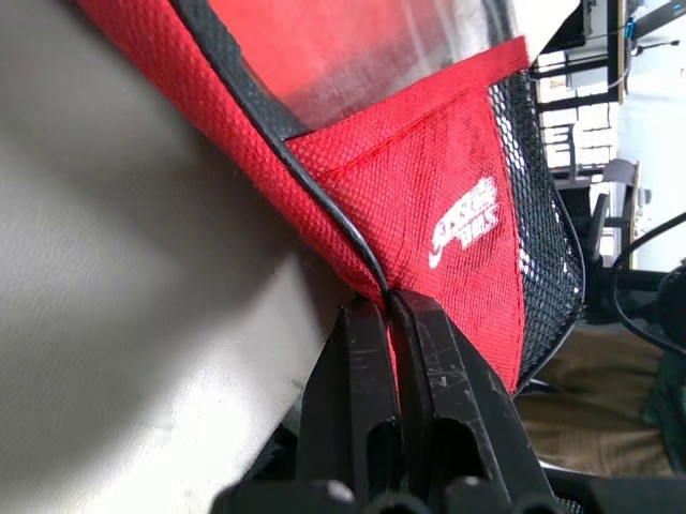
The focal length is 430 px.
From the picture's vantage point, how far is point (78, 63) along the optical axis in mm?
72

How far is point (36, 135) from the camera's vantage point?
0.07 meters

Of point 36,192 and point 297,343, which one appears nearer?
point 36,192

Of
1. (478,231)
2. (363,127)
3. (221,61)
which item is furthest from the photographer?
(478,231)

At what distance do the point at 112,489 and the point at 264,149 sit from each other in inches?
2.94

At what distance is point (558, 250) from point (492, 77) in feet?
0.32

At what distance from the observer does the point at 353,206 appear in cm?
8.3

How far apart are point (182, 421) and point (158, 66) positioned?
75mm

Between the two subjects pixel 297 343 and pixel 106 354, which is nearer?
pixel 106 354

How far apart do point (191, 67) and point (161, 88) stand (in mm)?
11

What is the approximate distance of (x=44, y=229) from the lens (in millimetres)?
72

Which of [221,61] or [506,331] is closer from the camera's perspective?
[221,61]

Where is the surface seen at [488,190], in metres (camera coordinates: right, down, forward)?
(0.052, -0.025, 0.152)

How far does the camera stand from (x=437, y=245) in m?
0.12

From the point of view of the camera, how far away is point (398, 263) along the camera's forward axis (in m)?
0.10

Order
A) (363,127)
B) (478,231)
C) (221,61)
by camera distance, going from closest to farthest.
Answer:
(221,61) → (363,127) → (478,231)

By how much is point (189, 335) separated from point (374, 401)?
52 millimetres

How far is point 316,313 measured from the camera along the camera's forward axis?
0.12 meters

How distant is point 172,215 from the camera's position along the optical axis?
88 millimetres

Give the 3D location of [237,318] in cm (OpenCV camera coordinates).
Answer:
(-2.6, 1.5, 10.5)

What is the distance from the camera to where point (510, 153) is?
7.05 inches

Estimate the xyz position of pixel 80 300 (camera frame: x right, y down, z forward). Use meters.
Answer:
(-0.049, 0.008, 0.078)
